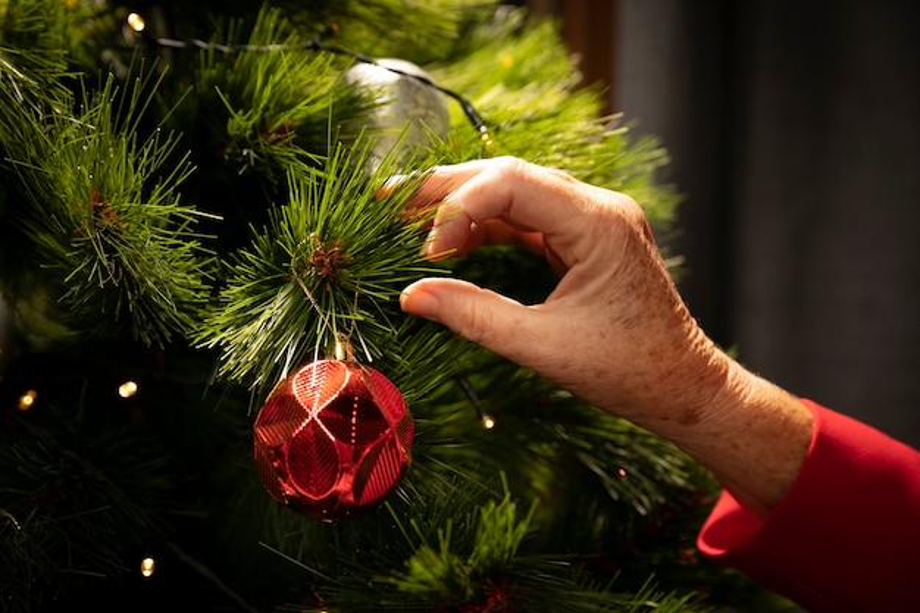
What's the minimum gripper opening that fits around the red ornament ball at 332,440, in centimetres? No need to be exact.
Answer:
7 centimetres
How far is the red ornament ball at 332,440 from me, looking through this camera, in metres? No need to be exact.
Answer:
0.58 metres
